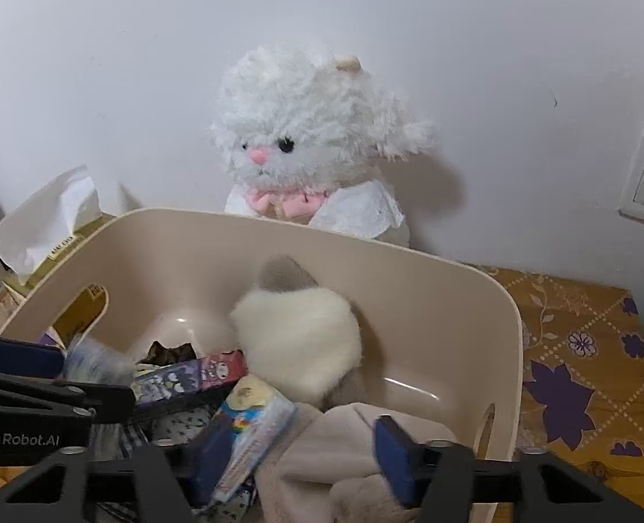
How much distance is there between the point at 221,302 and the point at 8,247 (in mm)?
224

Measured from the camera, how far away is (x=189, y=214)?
307 millimetres

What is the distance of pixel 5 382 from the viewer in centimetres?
12.2

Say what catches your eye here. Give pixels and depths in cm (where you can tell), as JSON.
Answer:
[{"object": "patterned mat", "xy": [581, 360], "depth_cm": 31.8}, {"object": "pale beige cloth", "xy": [347, 474]}]

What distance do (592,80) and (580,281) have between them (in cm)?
21.6

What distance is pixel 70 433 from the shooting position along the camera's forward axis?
0.131m

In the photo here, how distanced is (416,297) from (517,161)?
178 mm

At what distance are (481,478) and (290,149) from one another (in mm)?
236

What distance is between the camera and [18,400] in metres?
0.120

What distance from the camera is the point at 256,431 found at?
20.7 cm

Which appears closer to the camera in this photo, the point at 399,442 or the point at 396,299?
the point at 399,442

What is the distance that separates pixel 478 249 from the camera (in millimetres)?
412

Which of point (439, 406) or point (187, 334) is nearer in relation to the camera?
point (439, 406)

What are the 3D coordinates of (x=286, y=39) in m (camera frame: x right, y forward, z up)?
(-0.028, 0.318, 0.186)

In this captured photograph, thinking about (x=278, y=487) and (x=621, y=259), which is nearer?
(x=278, y=487)

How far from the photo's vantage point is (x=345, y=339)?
263 millimetres

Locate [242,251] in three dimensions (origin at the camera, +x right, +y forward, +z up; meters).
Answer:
(-0.058, 0.311, 0.008)

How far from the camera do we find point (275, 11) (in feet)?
0.997
